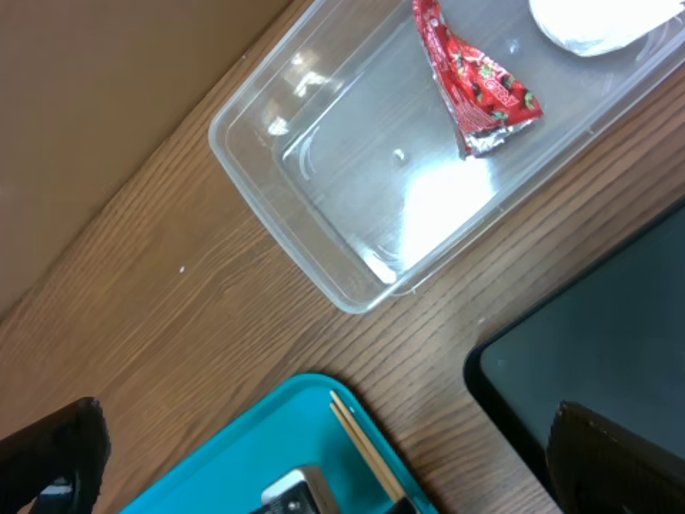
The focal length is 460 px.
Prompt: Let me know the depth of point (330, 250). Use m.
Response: 0.406 metres.

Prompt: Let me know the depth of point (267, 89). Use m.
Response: 0.356 metres.

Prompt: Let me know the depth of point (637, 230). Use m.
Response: 0.355 metres.

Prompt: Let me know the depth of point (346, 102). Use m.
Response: 0.424 metres.

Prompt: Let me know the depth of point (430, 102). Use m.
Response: 0.400 metres.

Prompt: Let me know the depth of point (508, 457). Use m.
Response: 0.379 metres.

